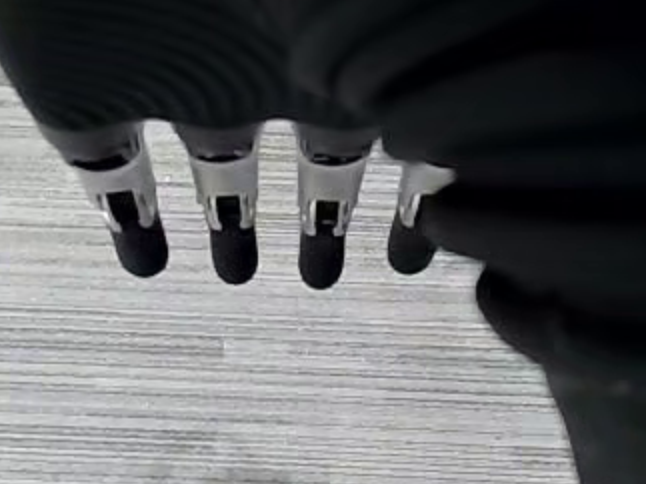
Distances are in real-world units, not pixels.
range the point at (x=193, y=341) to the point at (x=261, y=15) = 65.2 centimeters
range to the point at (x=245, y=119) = 9.4 centimeters
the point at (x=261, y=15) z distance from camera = 7.0 centimeters
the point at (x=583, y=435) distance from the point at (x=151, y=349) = 66.4 centimeters
